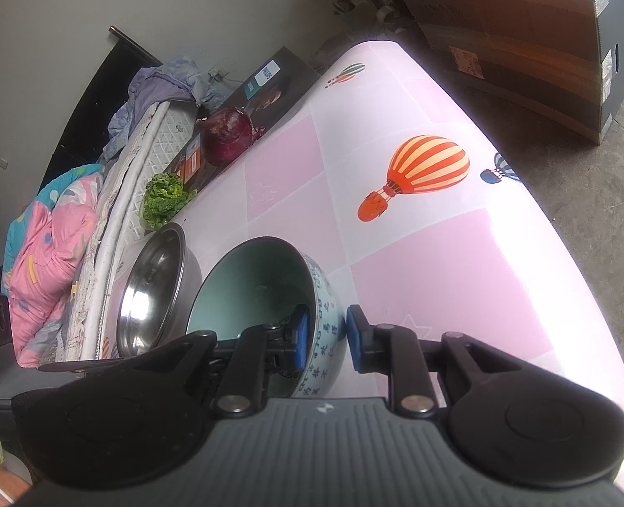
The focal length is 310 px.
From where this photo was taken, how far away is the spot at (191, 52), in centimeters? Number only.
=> 133.7
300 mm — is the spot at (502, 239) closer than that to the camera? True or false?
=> True
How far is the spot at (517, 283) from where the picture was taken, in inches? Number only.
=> 5.5
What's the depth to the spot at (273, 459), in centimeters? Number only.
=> 4.3
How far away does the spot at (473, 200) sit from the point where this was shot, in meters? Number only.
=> 0.177
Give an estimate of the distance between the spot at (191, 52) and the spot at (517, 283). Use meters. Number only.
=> 1.792
